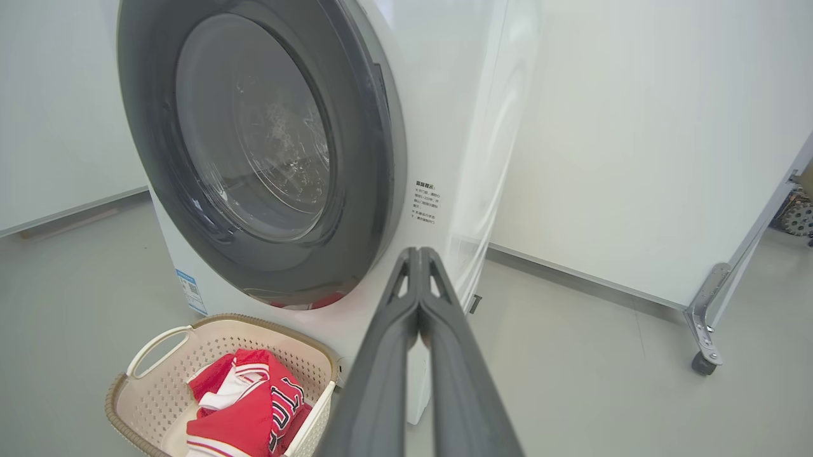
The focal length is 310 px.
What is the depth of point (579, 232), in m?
0.855
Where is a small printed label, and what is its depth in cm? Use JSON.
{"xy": [427, 197], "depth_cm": 34.3}
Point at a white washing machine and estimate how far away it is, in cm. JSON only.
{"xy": [326, 110], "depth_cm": 32.3}
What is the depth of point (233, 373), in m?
0.557
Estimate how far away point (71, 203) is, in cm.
91.3
